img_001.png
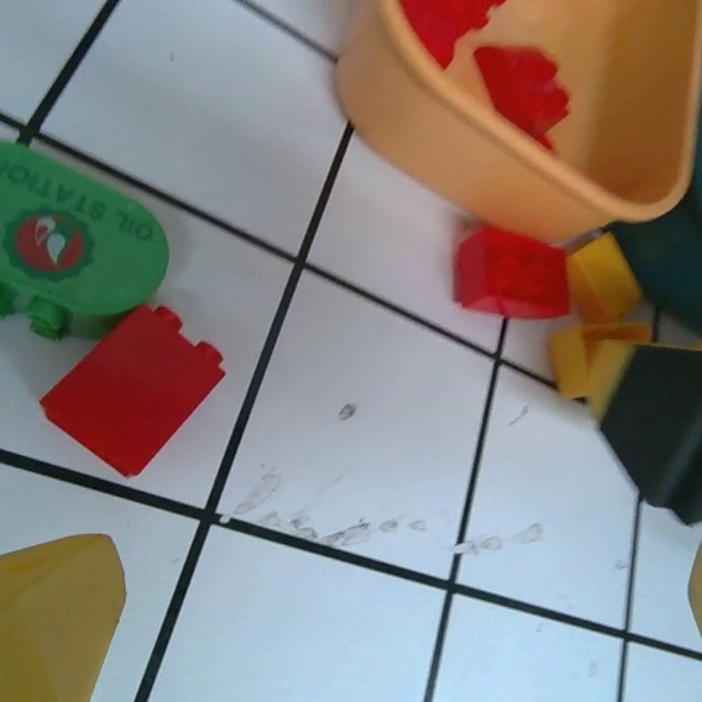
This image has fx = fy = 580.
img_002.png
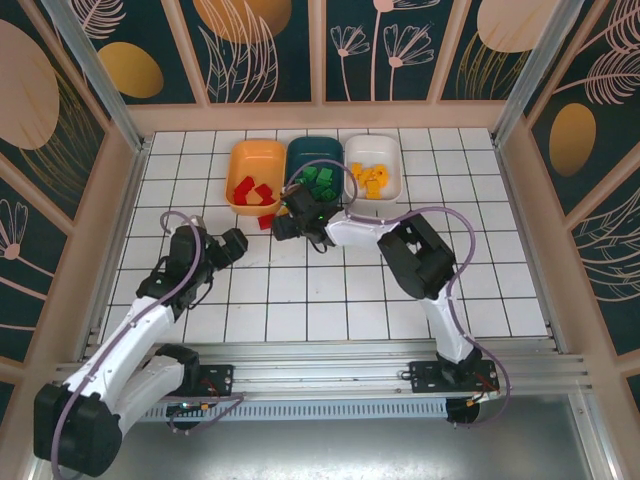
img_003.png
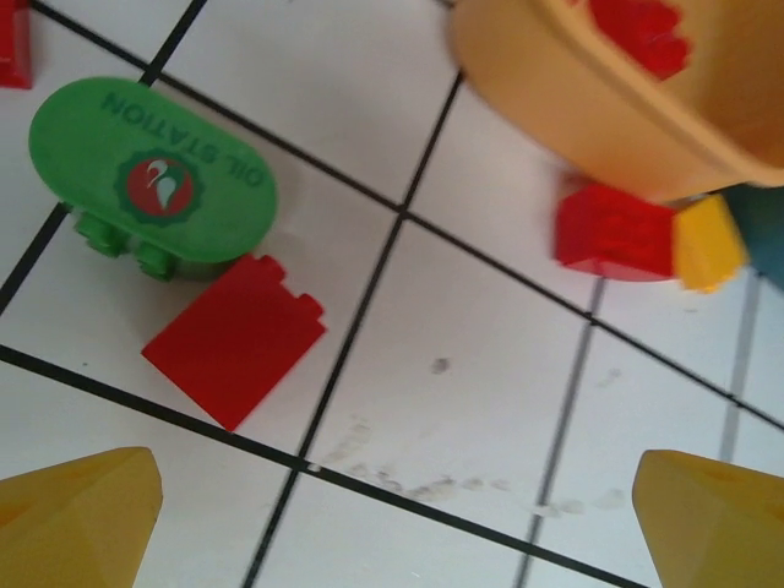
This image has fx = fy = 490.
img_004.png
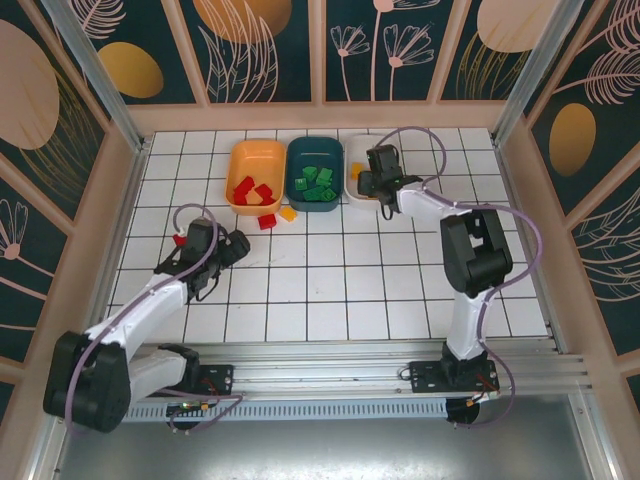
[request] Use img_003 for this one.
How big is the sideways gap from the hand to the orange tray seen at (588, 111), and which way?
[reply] 2.8 inches right.
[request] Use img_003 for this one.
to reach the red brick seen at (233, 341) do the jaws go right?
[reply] No.
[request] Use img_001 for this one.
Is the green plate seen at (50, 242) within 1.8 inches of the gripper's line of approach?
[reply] No.
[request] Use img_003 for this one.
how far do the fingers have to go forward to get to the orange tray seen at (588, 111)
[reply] 4.8 inches.
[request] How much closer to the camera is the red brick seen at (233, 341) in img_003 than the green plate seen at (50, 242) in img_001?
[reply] 1.1 inches.
